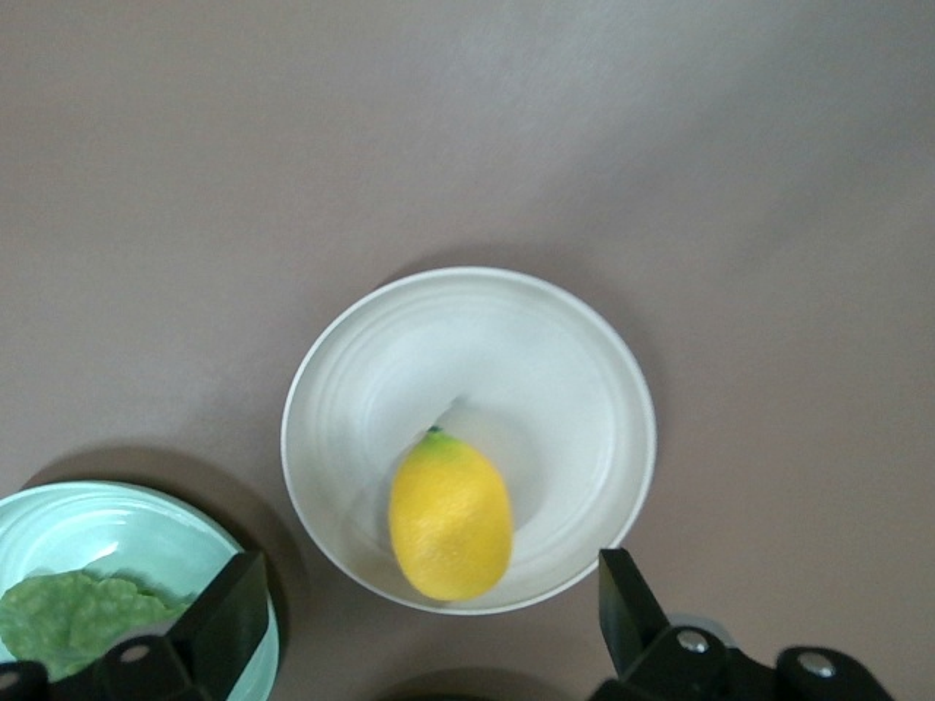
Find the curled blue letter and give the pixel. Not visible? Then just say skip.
skip

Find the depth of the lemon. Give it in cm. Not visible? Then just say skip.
Approximately 27 cm.

